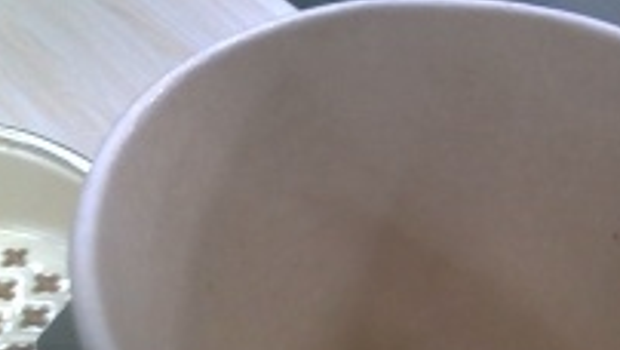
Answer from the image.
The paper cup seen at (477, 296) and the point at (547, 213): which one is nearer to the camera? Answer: point at (547, 213)
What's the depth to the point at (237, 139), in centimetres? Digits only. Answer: 9.6
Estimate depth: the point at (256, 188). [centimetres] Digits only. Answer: 10.5
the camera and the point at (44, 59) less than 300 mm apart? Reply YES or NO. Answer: NO
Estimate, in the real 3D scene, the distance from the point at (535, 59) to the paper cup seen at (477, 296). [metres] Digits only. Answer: 0.064
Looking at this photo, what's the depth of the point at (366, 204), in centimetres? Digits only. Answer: 12.9
